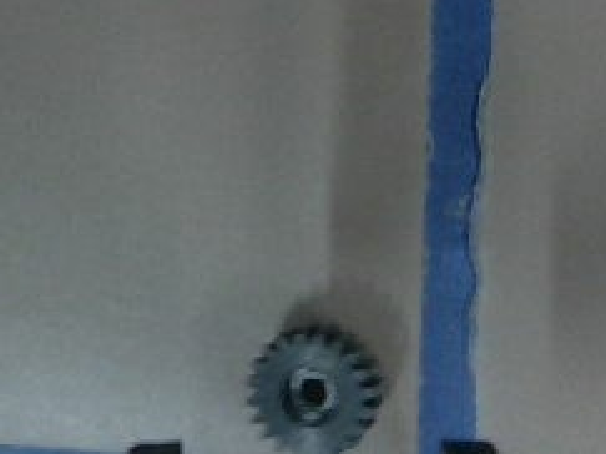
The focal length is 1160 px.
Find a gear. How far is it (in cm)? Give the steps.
Pixel: (315, 382)
Endpoints: (267, 350), (363, 433)
Size in pixels = √((363 − 267)² + (433 − 350)²) = 127 px
Physical size ≈ 2.2 cm
Distance = focal length × physical size / size in pixels = 1160 × 2.2 / 127 = 20.1 cm
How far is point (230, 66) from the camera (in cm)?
20.1
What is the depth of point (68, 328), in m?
0.212
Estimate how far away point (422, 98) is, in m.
0.197
